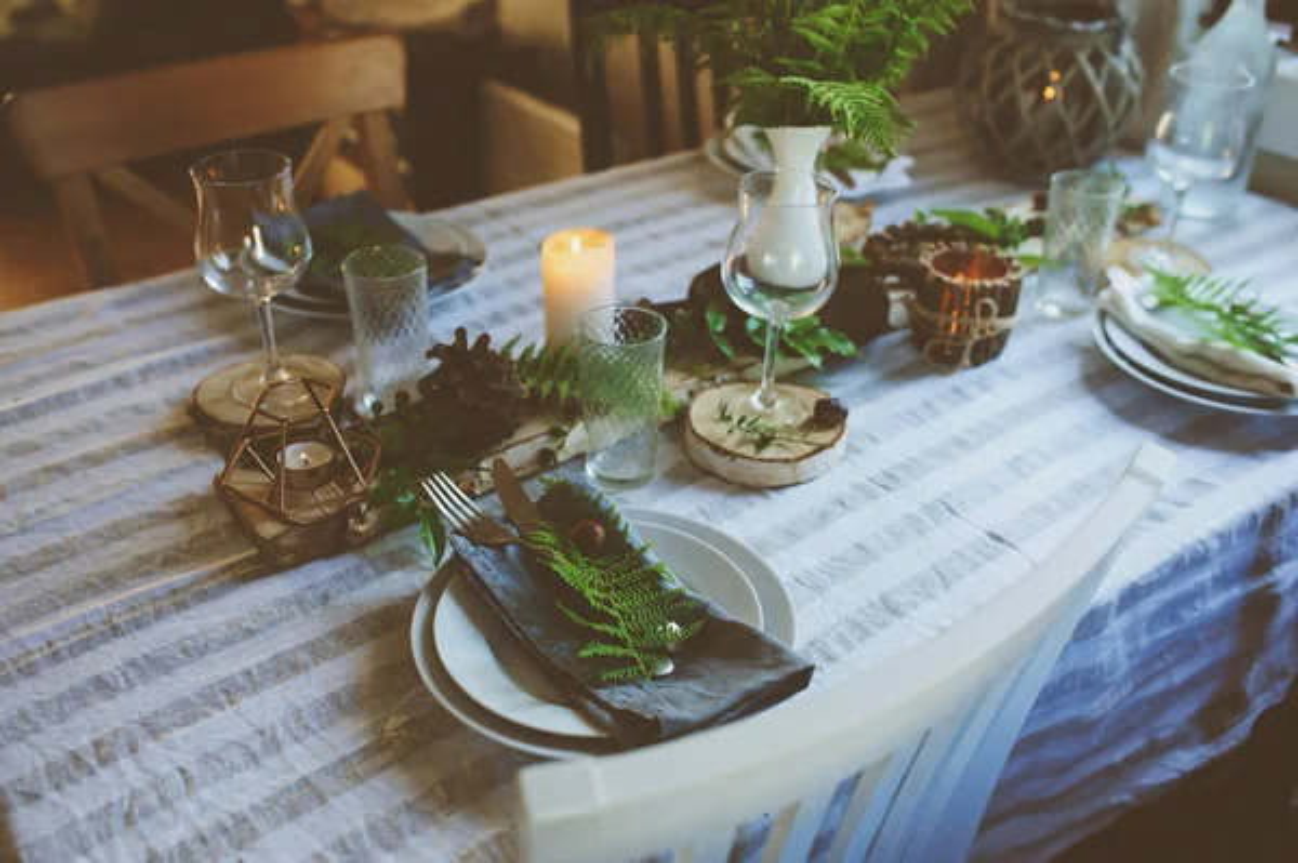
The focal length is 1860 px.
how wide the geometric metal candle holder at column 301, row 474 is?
0.4 ft
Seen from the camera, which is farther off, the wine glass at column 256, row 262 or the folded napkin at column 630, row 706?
the wine glass
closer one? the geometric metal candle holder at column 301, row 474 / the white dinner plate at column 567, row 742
the white dinner plate
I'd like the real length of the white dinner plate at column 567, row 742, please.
0.7 ft
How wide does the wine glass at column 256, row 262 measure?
0.3 ft
